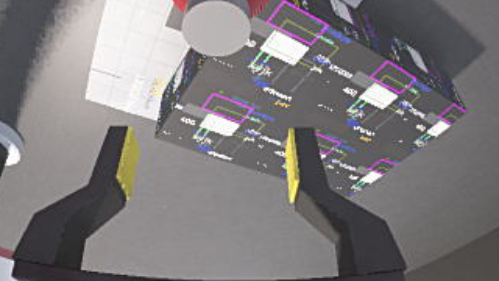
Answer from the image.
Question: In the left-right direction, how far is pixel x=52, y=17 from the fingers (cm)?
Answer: 17.3cm left

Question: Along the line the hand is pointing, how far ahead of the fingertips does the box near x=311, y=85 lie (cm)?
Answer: 13.6cm

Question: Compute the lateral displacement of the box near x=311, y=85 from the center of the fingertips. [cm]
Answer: 6.6cm right

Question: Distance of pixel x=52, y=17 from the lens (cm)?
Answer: 31.2cm

